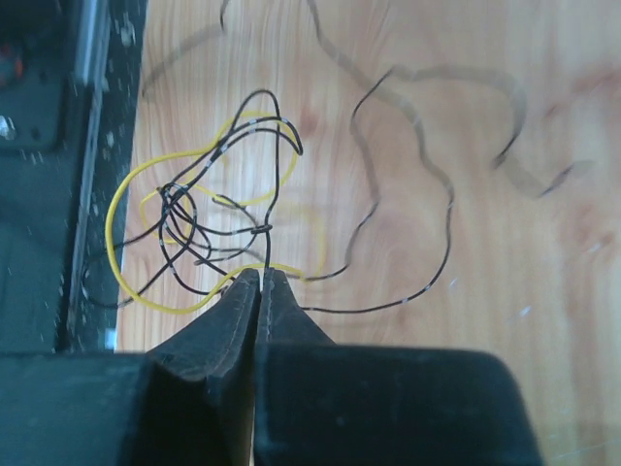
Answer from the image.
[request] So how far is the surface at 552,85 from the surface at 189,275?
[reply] 242 millimeters
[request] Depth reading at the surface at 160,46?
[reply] 275 millimeters
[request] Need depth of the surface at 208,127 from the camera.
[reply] 264 millimeters
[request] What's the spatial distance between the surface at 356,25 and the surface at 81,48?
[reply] 190 millimeters
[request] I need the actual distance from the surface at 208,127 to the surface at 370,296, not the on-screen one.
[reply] 146 millimeters
